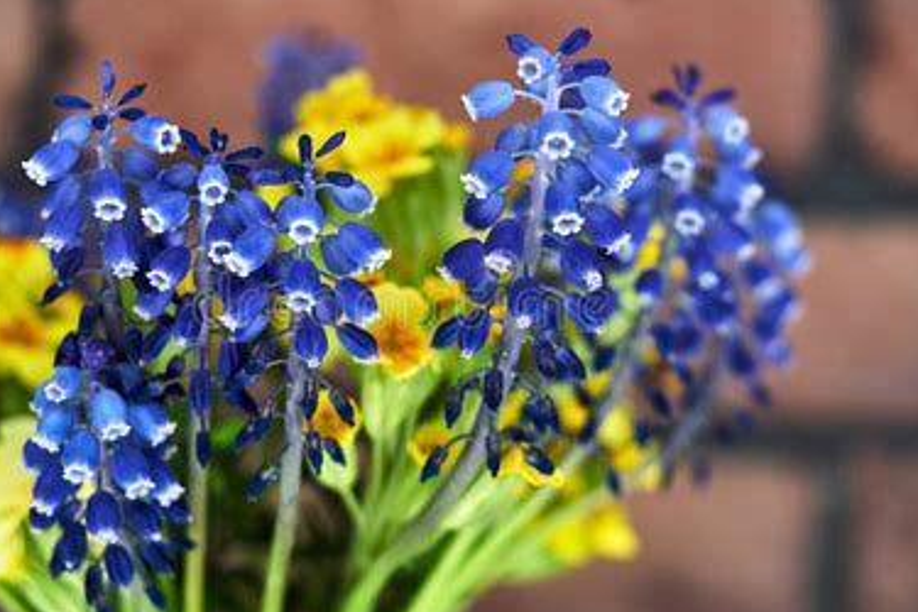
Determine whether the dark brick located at (454, 28) or the yellow flower located at (373, 130) is closer to the camera.
[A] the dark brick
[B] the yellow flower
B
Going by depth from the camera, is the point at (902, 52) the nearer one relative to the blue flower located at (542, 231)?
[A] Yes
[B] No
B
Which is nearest the camera out of the point at (121, 348) and the point at (897, 55)?
[A] the point at (897, 55)
[B] the point at (121, 348)
B
Depth estimate for the point at (268, 282), please.
[A] 34.7 centimeters
[B] 9.9 centimeters
[C] 18.5 centimeters
A
